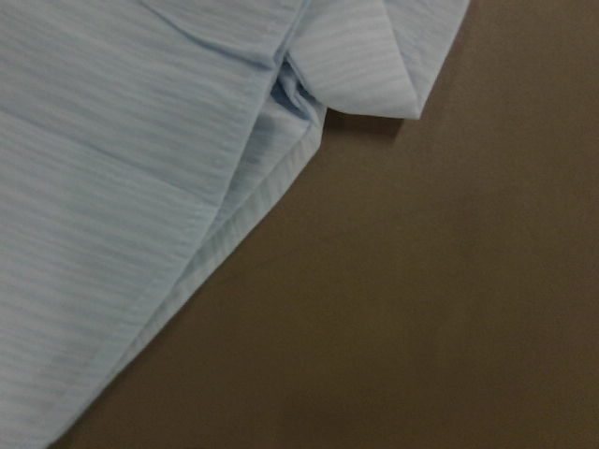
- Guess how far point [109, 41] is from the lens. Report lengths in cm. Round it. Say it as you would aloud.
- Sixteen centimetres
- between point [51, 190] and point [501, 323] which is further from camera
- Point [501, 323]
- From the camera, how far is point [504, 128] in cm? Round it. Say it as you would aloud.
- Nineteen centimetres
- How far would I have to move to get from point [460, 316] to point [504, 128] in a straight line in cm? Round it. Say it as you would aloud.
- Eight centimetres
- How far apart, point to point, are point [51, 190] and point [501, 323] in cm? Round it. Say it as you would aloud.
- Eighteen centimetres
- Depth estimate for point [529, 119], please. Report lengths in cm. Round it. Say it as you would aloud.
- Nineteen centimetres
